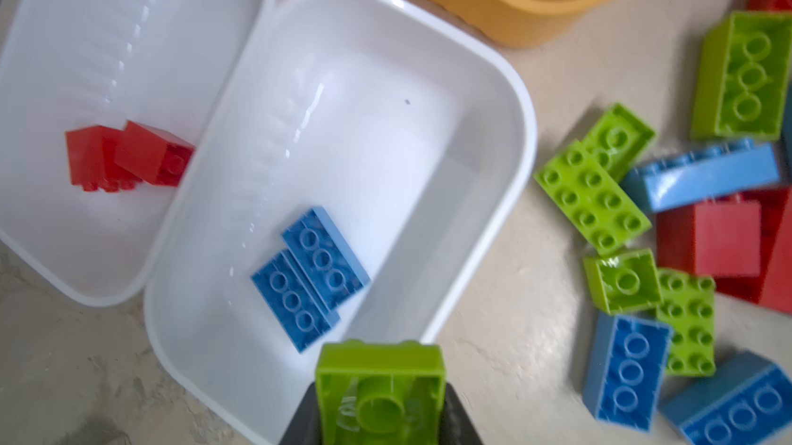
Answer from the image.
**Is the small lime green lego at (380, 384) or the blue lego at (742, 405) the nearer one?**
the small lime green lego

